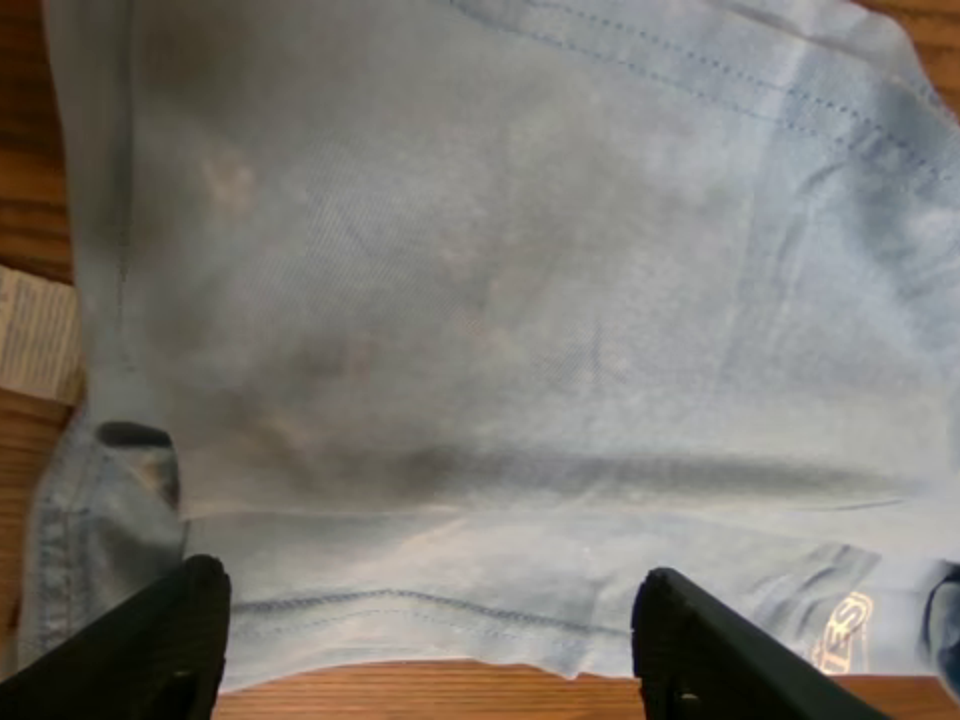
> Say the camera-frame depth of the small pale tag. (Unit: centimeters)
13.4
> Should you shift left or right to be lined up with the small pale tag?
left
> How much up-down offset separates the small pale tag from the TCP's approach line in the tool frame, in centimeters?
up 1.6
